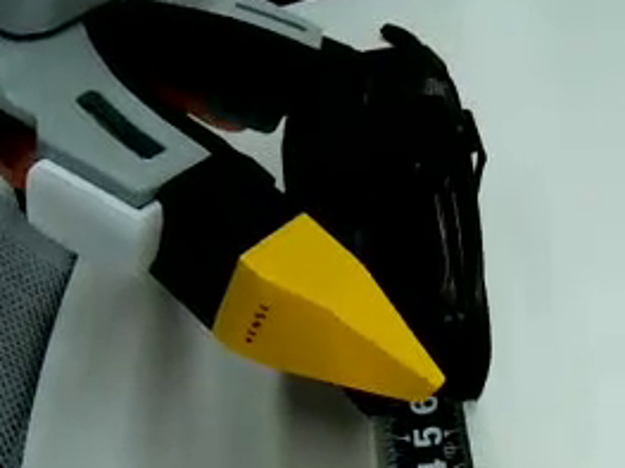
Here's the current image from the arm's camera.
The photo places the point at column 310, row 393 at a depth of 16 centimeters.
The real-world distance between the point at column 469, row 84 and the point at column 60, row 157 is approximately 22 centimeters.
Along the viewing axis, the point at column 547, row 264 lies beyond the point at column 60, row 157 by 7 centimeters.
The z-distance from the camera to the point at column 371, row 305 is 10 centimeters.
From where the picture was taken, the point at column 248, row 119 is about 18 centimeters away.
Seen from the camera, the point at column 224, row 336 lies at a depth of 11 centimeters.
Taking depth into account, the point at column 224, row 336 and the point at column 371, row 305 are 3 centimeters apart.
